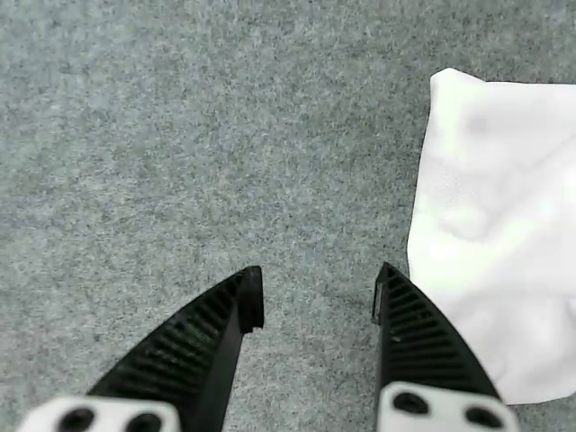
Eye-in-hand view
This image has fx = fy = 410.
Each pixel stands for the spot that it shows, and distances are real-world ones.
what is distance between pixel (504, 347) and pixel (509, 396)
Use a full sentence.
The straight-line distance between pixel (504, 347) and pixel (509, 396) is 1.0 inches.
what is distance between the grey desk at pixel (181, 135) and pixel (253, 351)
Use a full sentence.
The straight-line distance between the grey desk at pixel (181, 135) and pixel (253, 351) is 4.5 inches.
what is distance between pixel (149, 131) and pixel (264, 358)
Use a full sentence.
The straight-line distance between pixel (149, 131) and pixel (264, 358) is 5.0 inches.
